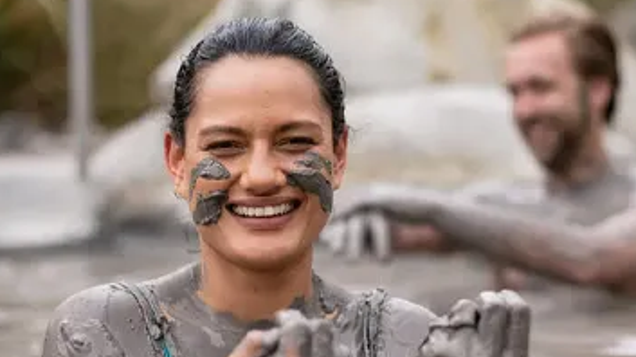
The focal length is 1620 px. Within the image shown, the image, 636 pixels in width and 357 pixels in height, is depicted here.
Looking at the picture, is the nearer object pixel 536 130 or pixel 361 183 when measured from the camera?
pixel 536 130

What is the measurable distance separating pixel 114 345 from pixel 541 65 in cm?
249

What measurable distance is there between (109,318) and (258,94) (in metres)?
0.41

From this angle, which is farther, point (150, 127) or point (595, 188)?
point (150, 127)

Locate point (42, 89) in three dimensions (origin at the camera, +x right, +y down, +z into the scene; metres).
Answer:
(-1.85, -0.60, 11.05)

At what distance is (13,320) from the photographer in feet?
15.9

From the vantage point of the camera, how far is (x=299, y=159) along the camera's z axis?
2.45m

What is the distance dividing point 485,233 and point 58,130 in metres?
6.69

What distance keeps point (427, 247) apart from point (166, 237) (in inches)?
87.6

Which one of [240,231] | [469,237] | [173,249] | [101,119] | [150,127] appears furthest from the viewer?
[101,119]

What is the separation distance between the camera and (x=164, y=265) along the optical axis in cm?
601

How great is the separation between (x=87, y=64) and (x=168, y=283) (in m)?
4.33

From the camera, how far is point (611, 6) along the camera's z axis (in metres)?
11.5

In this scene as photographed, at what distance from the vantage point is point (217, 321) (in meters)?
2.55

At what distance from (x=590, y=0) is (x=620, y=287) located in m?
7.07

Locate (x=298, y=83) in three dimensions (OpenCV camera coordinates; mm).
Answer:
(-30, -143, 2461)

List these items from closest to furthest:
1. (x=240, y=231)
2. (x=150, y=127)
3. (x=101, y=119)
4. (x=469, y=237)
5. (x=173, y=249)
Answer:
1. (x=240, y=231)
2. (x=469, y=237)
3. (x=173, y=249)
4. (x=150, y=127)
5. (x=101, y=119)

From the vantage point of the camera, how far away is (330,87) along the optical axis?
2.53 metres

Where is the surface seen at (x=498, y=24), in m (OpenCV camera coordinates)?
(1.08, -0.93, 9.69)

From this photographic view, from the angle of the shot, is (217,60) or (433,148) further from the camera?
(433,148)

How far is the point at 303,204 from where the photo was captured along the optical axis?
2.46 metres

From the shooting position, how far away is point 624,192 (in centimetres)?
477

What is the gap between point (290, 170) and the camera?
95.7 inches
